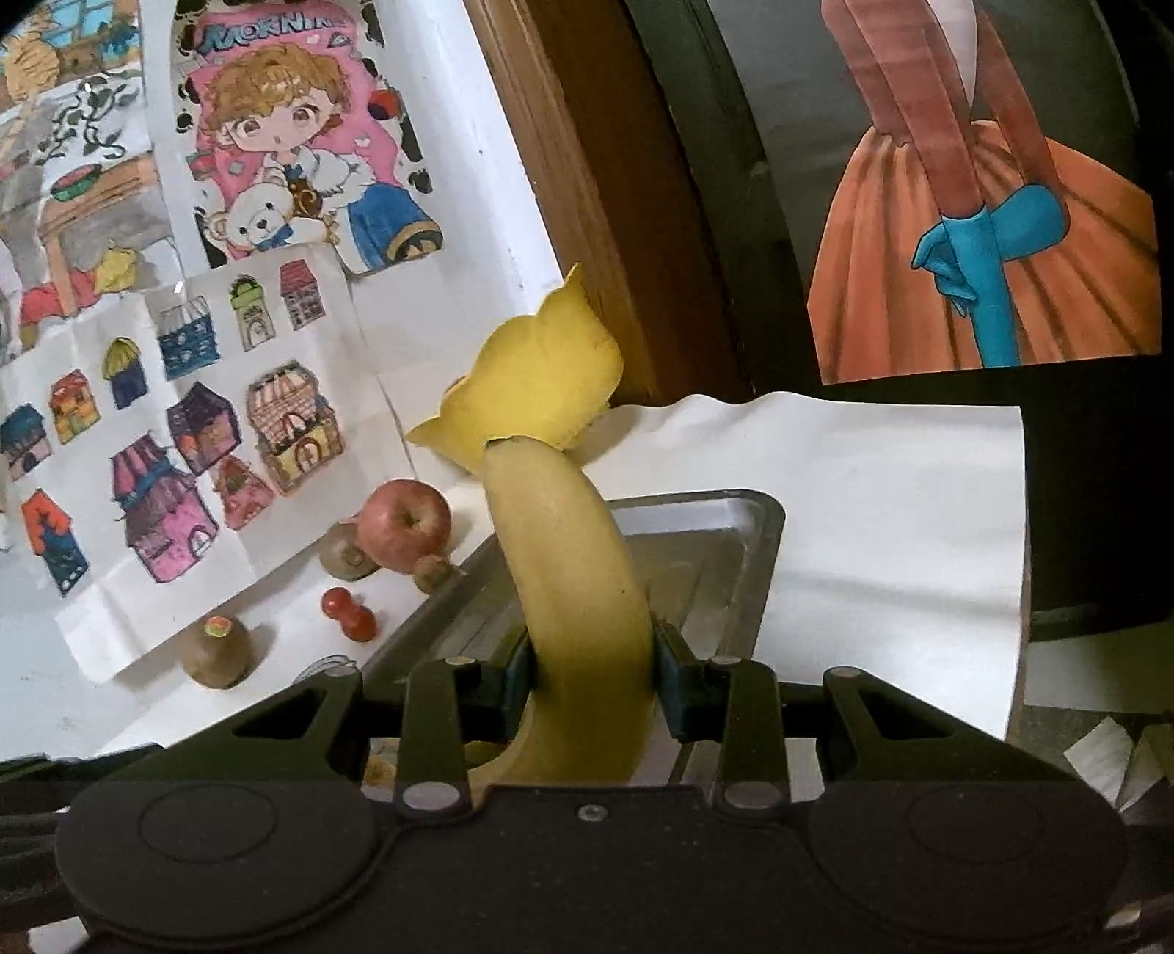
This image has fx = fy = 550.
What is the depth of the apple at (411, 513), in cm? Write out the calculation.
Physical size ≈ 7.0 cm
Endpoints: (380, 565), (428, 485)
Apparent size = √((428 - 380)² + (565 - 485)²) = 93 px
Depth = focal length × physical size / apparent size = 550 × 7.0 / 93 = 41.4 cm
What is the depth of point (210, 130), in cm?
31.7
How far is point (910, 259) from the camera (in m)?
0.58
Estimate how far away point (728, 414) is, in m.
0.49
